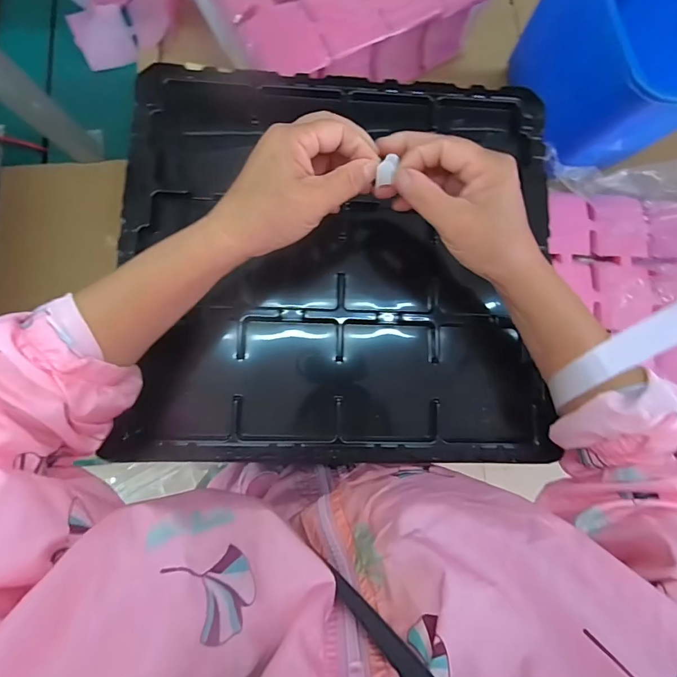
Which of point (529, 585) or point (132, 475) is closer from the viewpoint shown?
point (529, 585)

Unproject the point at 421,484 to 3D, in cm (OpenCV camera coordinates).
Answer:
(5.8, 9.8, 29.4)

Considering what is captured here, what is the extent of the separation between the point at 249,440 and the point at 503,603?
0.20 meters

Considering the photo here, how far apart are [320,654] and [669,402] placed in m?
0.25

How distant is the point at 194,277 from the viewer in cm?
24.2

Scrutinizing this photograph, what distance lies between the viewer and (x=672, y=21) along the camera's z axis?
44.3 centimetres

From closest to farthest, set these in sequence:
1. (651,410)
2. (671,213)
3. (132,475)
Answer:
(651,410) < (671,213) < (132,475)

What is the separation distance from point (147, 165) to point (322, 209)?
0.627 feet

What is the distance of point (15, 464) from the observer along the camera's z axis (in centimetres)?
23.3

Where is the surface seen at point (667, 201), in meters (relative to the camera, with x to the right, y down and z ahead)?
(0.454, -0.193, 0.533)

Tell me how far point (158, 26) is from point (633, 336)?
0.72 m

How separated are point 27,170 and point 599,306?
787 millimetres

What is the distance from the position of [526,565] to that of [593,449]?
0.12 meters

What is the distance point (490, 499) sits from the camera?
26.8 centimetres

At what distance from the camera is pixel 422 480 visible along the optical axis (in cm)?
30.2

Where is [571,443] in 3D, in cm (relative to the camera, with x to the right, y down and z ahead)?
(17.3, 7.5, 30.7)

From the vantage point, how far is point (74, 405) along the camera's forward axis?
24.0 centimetres

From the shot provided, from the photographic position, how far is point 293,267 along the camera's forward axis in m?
0.43

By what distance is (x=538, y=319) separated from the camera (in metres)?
0.28

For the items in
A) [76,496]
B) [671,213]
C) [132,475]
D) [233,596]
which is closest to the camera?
[233,596]

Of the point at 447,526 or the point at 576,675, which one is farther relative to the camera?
the point at 447,526

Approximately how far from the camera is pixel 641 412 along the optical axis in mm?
262

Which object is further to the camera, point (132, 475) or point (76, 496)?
point (132, 475)
